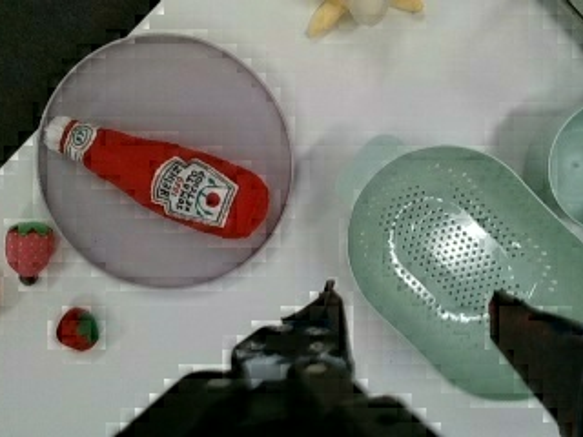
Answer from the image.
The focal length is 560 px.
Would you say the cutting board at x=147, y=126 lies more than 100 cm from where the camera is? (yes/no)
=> Not in view.
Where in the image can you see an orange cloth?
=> Orange cloth not visible.
depth of the strainer at x=472, y=263
=> Approximately 56.0 cm.
Need depth of the surface at x=39, y=390 from the camera.
=> Approximately 59.5 cm.
